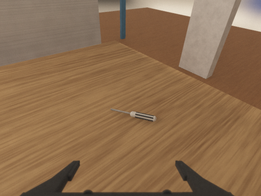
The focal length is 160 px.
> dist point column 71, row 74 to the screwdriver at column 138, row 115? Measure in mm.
Around 233mm
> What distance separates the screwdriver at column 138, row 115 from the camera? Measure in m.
Around 0.291m
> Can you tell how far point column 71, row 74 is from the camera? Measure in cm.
Around 41.9cm
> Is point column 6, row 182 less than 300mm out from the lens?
Yes
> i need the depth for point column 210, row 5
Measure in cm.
Around 152.0cm
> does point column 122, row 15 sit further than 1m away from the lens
Yes
